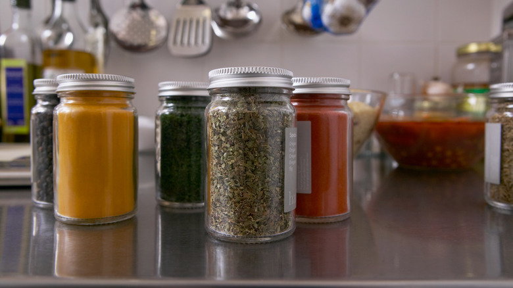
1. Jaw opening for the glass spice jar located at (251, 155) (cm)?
~5.0 centimeters
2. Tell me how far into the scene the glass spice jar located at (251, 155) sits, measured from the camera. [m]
~0.352 meters
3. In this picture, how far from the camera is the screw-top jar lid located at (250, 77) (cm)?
~35.3 centimeters
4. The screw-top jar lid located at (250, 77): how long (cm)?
~4.7 centimeters
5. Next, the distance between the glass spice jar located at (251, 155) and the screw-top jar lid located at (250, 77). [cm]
~4.4 centimeters
